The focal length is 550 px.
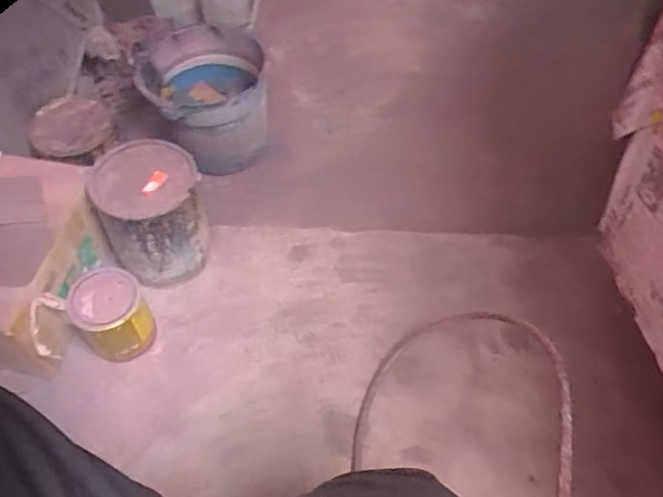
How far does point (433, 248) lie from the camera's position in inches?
41.01

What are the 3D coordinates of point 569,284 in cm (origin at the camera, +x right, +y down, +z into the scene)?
(42.4, 6.3, 98.9)

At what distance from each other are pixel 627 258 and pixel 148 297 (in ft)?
2.705

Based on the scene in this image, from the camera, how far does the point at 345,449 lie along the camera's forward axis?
0.824m

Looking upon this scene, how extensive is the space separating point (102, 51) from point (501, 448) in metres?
1.067

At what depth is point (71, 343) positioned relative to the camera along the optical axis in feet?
2.673

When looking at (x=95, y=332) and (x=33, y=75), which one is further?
(x=33, y=75)

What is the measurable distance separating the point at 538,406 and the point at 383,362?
0.865 ft

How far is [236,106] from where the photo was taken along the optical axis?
1.015 metres

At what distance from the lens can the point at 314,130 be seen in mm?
1225

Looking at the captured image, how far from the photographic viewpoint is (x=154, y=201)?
0.794 metres

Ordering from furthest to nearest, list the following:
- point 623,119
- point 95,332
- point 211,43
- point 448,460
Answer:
point 211,43
point 623,119
point 448,460
point 95,332

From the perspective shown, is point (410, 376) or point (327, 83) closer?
point (410, 376)

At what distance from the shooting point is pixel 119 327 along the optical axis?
0.768 m

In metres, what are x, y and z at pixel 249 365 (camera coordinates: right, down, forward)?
(-0.132, 0.188, 0.890)

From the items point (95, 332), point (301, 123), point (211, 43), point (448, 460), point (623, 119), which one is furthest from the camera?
point (301, 123)

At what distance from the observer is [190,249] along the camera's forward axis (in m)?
0.880

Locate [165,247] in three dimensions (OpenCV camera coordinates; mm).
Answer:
(-249, -1, 831)

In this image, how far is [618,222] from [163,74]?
0.913m

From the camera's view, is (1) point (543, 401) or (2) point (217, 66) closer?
(1) point (543, 401)

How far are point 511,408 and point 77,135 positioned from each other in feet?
2.807

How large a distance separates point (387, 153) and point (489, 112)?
1.064ft

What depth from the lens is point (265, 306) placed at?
93.7 cm
